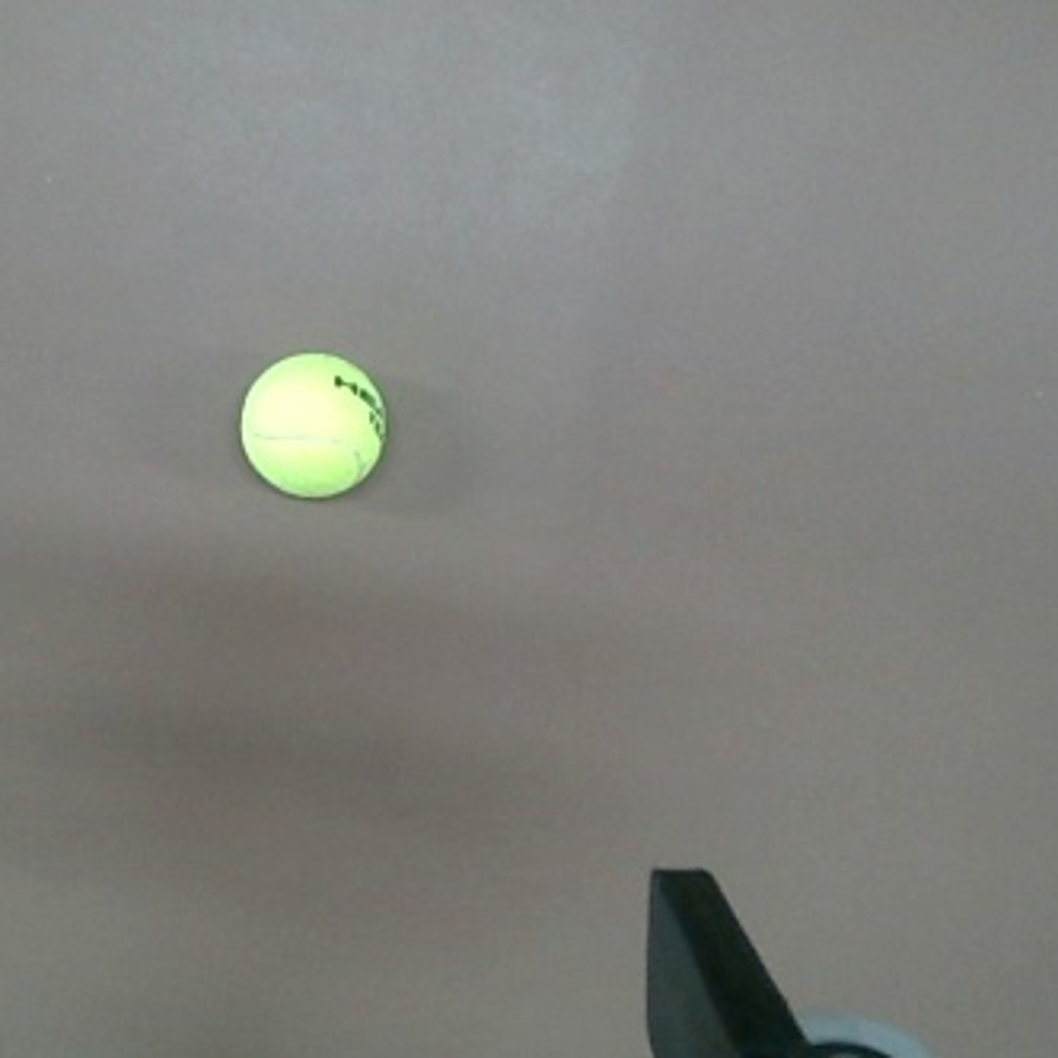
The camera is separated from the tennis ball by 54 cm.
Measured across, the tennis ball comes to 6 cm.
